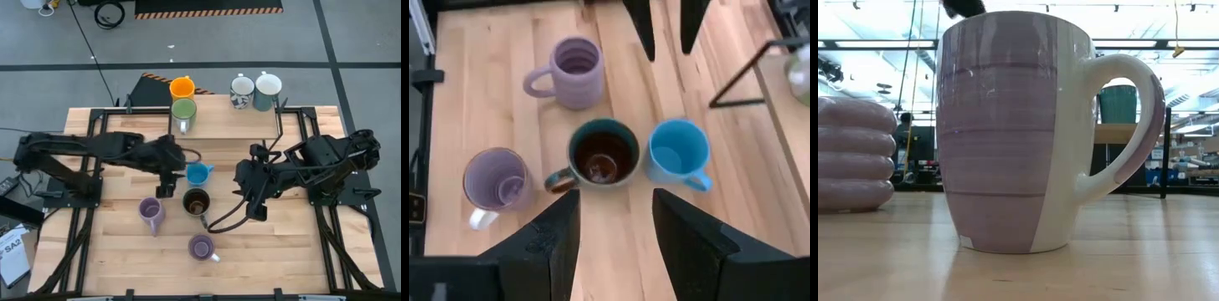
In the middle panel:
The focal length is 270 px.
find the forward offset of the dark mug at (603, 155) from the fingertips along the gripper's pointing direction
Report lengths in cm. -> approx. 33.5 cm
